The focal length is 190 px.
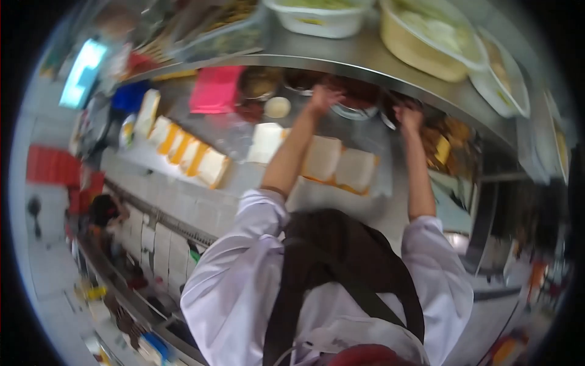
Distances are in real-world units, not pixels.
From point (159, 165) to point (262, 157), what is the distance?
22.72 inches

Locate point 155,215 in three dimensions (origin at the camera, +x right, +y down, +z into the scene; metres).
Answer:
(-1.715, 0.307, 1.778)

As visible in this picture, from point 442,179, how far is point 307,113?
2.006 ft

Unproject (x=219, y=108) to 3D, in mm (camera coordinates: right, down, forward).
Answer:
(-321, -340, 676)

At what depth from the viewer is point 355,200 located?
129.8 centimetres

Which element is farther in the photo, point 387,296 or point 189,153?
point 189,153

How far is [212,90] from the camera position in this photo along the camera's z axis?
67.8cm

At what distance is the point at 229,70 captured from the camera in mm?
660

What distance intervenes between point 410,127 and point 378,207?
1.509ft

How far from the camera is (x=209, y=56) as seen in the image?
0.930 ft

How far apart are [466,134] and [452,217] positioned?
0.395 metres

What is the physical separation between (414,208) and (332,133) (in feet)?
1.573

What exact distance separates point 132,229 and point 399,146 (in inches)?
122.94

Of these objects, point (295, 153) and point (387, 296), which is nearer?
point (387, 296)

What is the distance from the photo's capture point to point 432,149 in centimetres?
59.7

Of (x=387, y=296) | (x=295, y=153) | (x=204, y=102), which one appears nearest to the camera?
(x=387, y=296)

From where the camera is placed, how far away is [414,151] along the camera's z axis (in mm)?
413

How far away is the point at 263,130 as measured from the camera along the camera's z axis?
68.2cm

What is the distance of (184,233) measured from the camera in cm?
171.0

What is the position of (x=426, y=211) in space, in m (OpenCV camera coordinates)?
(0.338, 0.055, 0.400)

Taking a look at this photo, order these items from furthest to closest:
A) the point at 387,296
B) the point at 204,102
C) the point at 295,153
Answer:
the point at 204,102
the point at 295,153
the point at 387,296

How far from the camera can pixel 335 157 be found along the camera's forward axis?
2.024 ft
